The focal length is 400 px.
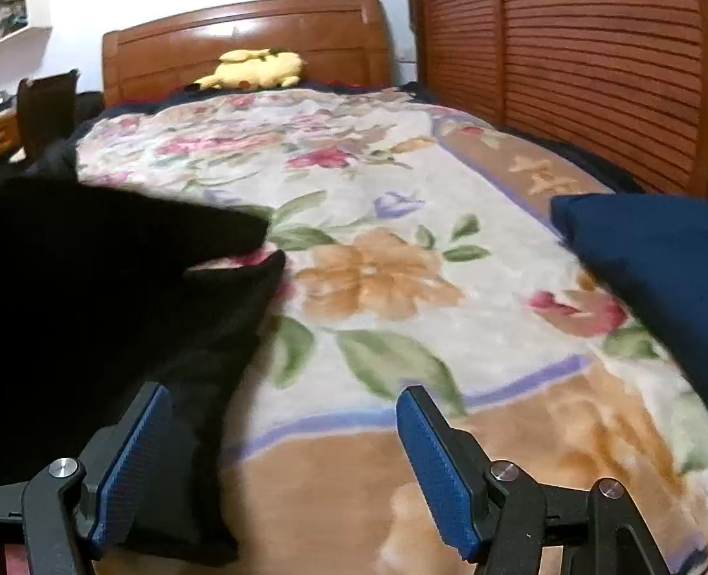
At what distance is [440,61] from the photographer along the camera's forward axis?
1380mm

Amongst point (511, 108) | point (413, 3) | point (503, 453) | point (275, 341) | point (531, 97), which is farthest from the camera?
point (413, 3)

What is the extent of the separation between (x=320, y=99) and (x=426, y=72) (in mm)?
504

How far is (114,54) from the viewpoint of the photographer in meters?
1.524

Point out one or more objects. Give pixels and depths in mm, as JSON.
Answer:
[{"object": "headboard", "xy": [243, 31], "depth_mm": 1599}, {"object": "flowered blanket", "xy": [424, 309], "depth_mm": 330}, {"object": "yellow plush toy", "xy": [255, 66], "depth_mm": 1519}]

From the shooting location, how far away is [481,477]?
0.252 feet

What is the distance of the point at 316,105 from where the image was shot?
137.2 centimetres

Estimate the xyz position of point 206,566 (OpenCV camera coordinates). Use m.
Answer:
(-0.062, 0.130, 0.141)

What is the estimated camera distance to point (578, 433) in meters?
0.192

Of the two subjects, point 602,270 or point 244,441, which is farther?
point 602,270

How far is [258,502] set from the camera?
173 mm

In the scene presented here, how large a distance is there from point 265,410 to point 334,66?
187.9 centimetres

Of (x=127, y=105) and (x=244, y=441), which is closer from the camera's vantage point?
(x=244, y=441)

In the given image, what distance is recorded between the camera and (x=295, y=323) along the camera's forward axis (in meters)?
0.314

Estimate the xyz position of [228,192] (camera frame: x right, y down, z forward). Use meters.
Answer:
(-0.199, -0.155, 0.606)

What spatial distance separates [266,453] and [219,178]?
1.888 ft

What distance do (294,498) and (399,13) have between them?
220.1 centimetres

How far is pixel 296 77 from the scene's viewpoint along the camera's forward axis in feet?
5.074
